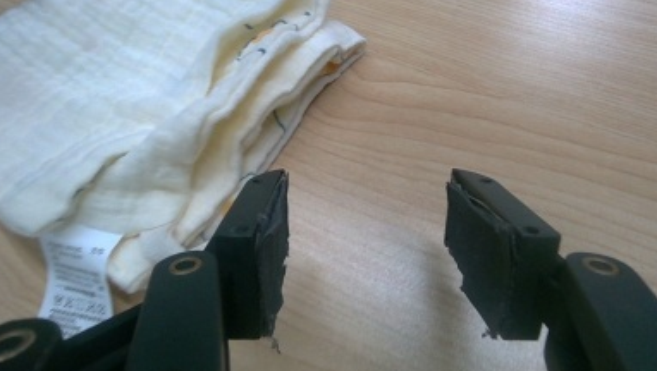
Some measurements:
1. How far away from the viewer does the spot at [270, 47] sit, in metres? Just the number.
0.14
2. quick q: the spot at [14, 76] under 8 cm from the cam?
No
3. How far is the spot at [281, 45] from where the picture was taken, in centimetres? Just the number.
14
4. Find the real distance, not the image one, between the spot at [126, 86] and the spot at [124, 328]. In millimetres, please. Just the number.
117
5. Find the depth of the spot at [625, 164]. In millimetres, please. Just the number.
133
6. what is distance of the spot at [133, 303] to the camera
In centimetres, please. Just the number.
11
